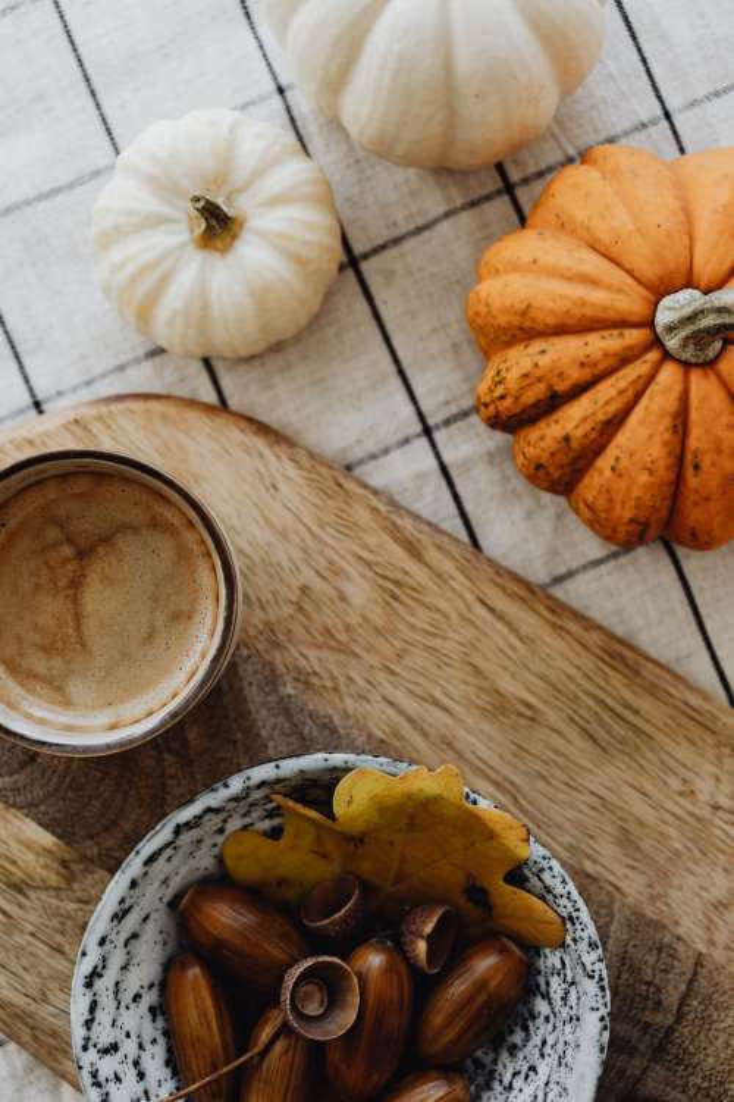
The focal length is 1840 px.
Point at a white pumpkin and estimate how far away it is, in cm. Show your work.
Location: (217, 234)
Edges: (129, 146), (303, 325)
Apparent size = √((303 - 129)² + (325 - 146)²) = 250 px
Real size ≈ 5.9 cm
Depth = focal length × real size / apparent size = 1840 × 5.9 / 250 = 43.4 cm
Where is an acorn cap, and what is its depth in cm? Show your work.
Location: (320, 998)
Edges: (319, 957), (322, 1039)
Apparent size = √((322 - 319)² + (1039 - 957)²) = 82 px
Real size ≈ 1.7 cm
Depth = focal length × real size / apparent size = 1840 × 1.7 / 82 = 38.1 cm
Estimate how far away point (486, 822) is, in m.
0.379
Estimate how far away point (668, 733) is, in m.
0.433
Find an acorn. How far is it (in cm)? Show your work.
Location: (471, 1001)
Edges: (424, 1063), (516, 945)
Apparent size = √((516 - 424)² + (1063 - 945)²) = 150 px
Real size ≈ 3.2 cm
Depth = focal length × real size / apparent size = 1840 × 3.2 / 150 = 39.3 cm
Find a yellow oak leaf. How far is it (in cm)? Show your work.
Location: (402, 851)
Edges: (229, 836), (561, 919)
Apparent size = √((561 - 229)² + (919 - 836)²) = 342 px
Real size ≈ 7.3 cm
Depth = focal length × real size / apparent size = 1840 × 7.3 / 342 = 39.3 cm
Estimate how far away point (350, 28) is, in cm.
41.1
